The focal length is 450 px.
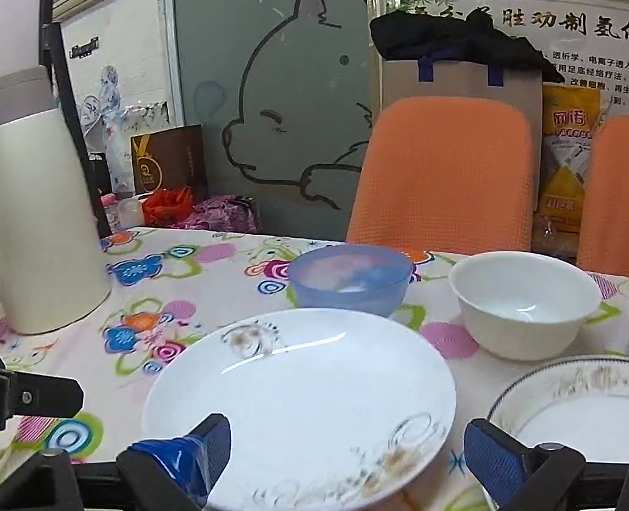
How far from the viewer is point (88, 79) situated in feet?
6.326

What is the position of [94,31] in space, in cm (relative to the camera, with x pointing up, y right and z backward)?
(108.6, -105.1, -179.6)

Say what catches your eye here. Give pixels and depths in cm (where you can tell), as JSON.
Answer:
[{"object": "white bowl", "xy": [526, 303], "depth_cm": 33.6}, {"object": "white plate", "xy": [304, 401], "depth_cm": 27.6}, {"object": "blue bowl", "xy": [350, 279]}, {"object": "smooth cloth", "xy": [447, 502], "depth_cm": 19.3}, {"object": "cream jug", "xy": [30, 206], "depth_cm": 35.4}]

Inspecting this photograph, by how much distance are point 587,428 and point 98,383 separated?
0.339 metres

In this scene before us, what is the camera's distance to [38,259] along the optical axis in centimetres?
37.2

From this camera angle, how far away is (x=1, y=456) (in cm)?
23.6

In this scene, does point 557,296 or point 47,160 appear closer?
point 557,296

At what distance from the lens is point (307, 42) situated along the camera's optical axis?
140.7 centimetres

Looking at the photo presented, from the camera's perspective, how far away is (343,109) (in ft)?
4.754

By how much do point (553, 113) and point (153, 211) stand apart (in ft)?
4.082

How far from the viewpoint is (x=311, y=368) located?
0.301 metres

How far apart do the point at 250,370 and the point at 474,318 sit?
155 millimetres

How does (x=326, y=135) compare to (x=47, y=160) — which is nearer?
(x=47, y=160)

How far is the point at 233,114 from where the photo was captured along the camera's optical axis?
163.8 cm

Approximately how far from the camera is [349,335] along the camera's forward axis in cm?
30.7

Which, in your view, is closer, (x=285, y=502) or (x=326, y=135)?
(x=285, y=502)

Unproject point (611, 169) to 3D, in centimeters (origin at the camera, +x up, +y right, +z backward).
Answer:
(17.8, 54.7, -71.3)

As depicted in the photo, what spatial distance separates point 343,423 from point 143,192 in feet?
5.331
